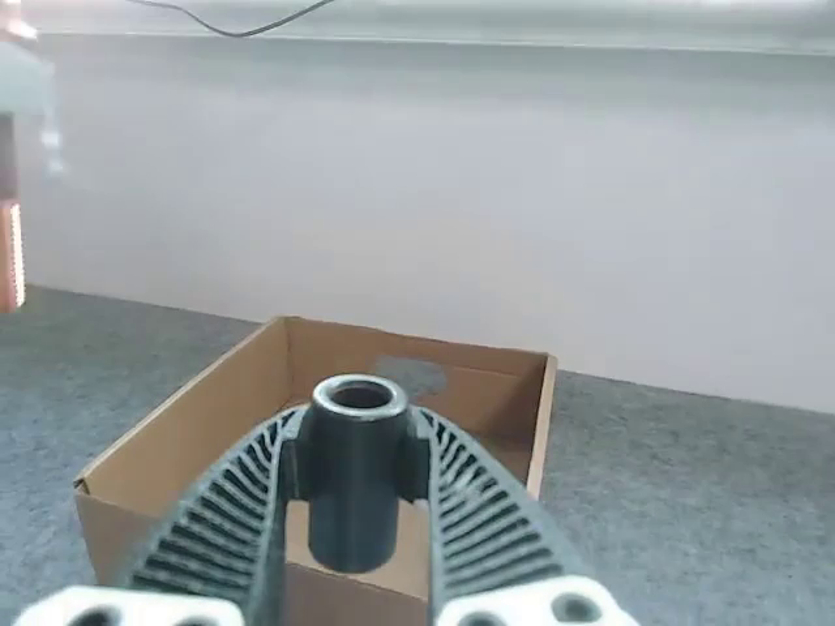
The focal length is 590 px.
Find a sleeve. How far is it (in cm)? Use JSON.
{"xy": [354, 496], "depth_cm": 11.4}
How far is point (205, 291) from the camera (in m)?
0.56
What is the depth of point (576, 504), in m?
0.34
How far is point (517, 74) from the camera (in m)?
0.40
